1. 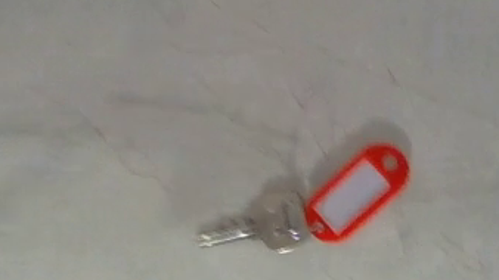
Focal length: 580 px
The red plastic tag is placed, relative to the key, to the right in this shot.
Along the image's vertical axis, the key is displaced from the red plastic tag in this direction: down.
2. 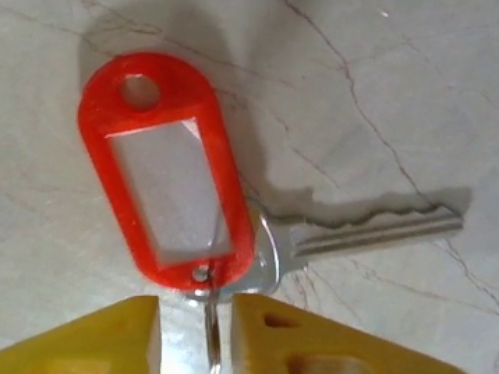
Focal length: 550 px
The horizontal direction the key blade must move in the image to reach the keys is left.
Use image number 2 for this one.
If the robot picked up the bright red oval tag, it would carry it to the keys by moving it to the right in the frame.
